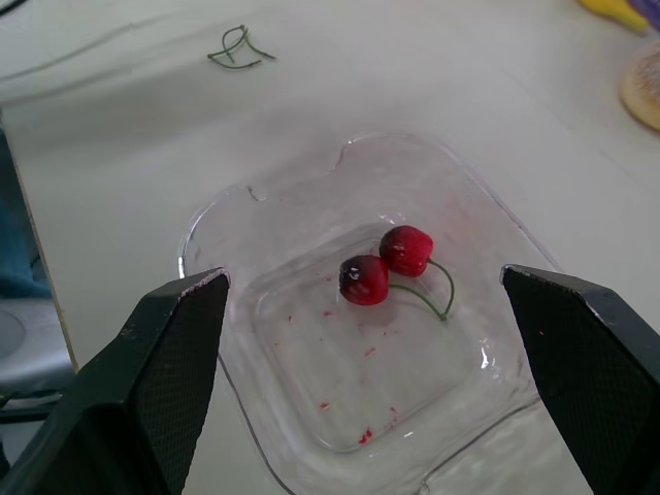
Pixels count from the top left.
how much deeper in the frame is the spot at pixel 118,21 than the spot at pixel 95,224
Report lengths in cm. 10.7
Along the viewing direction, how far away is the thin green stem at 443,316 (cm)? 24.4
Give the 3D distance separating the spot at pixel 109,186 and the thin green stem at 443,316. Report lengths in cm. 24.5
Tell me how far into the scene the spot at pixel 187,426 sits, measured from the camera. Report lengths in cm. 7.1
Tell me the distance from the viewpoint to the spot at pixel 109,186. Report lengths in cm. 29.0
